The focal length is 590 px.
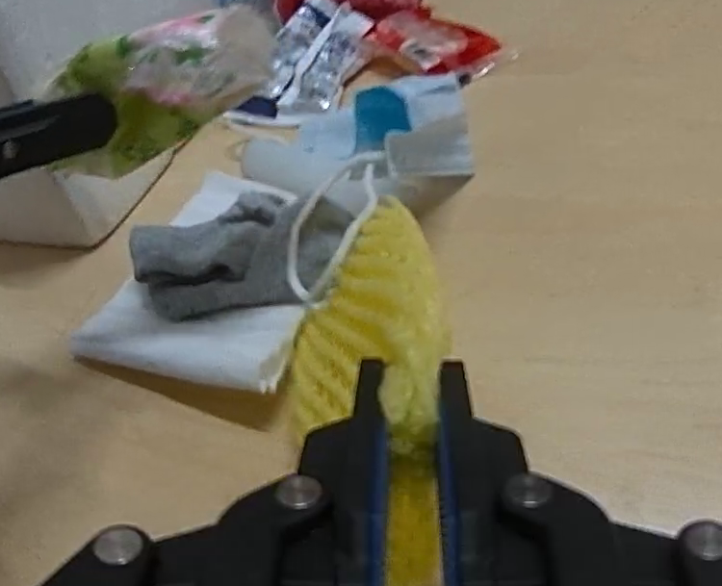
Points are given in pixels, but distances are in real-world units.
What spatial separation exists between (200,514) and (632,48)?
37.0 cm

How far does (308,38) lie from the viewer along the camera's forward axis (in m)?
0.381

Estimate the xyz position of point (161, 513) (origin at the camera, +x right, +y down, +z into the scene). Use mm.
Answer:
(-69, 76, 184)

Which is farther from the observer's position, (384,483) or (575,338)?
(575,338)

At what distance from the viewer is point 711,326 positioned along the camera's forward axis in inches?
7.28

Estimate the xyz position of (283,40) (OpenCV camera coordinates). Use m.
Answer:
(-0.056, -0.171, 0.377)

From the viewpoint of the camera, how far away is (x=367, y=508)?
0.249 feet

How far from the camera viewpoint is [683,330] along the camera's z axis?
0.615ft

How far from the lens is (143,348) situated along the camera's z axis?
8.96 inches

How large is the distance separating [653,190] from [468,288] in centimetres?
10.1

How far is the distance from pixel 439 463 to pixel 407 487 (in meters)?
0.021

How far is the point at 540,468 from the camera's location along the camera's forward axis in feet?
0.553

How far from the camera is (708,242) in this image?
21.1 cm

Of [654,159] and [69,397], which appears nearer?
[69,397]

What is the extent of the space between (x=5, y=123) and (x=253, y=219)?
4.98 inches

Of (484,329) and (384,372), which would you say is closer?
(384,372)

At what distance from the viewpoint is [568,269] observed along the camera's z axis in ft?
0.726

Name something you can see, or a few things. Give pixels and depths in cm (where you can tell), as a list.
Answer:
- yellow foam mesh fruit sleeve [389, 301]
- white folded cloth [187, 340]: 22.7 cm
- light blue pleated face mask [408, 147]: 21.4 cm
- crumpled grey sock [225, 263]: 23.5 cm
